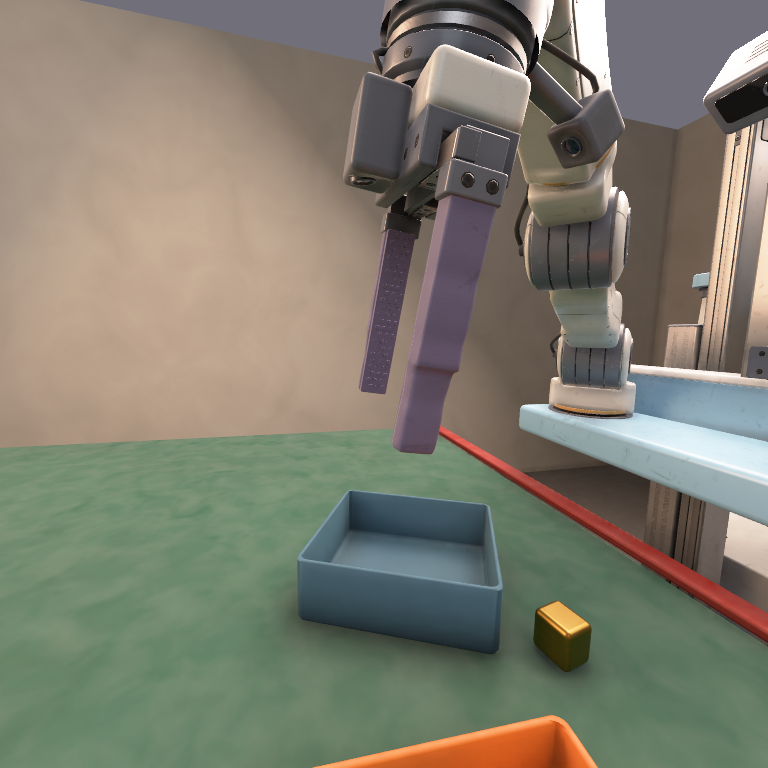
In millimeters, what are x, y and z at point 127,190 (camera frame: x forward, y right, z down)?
(1953, -1346, -1016)

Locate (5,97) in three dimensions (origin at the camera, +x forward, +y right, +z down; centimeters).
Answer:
(177.9, -181.0, -137.0)

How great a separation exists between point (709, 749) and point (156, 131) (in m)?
2.710

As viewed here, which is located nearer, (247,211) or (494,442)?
(247,211)

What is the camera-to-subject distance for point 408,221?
22.2cm

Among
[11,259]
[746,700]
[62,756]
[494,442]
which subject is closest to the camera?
[62,756]

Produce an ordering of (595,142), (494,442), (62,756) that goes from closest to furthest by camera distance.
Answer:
(595,142) → (62,756) → (494,442)

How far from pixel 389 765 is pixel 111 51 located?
112.20 inches

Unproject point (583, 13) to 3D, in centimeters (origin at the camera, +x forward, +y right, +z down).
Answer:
(20.0, 10.7, -19.9)

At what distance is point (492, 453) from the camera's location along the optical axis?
108.00 inches

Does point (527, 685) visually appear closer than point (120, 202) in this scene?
Yes

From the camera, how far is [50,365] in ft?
6.436

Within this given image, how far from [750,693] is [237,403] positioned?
2271mm

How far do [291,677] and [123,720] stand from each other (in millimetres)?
110

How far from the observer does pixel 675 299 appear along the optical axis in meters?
2.845

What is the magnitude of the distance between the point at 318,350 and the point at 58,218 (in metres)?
1.461

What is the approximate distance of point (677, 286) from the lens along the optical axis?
9.282 ft

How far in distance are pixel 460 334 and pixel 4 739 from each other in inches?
14.87

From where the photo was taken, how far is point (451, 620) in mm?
308

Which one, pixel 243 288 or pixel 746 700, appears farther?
pixel 243 288

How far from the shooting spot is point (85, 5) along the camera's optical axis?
71.39 inches

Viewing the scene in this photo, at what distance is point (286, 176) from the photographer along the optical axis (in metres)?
2.144

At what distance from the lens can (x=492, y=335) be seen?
2.620 m
